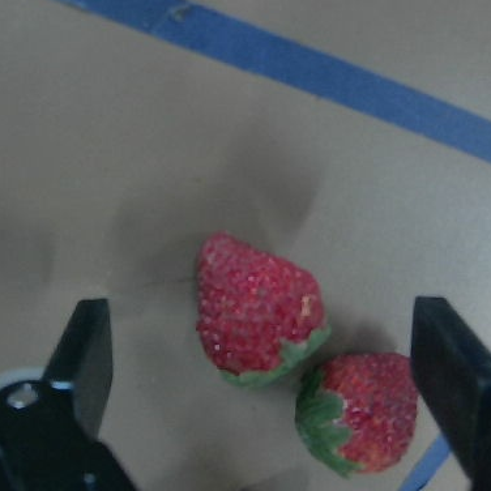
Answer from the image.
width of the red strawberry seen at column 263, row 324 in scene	0.030 meters.
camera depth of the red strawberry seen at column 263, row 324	0.137 meters.
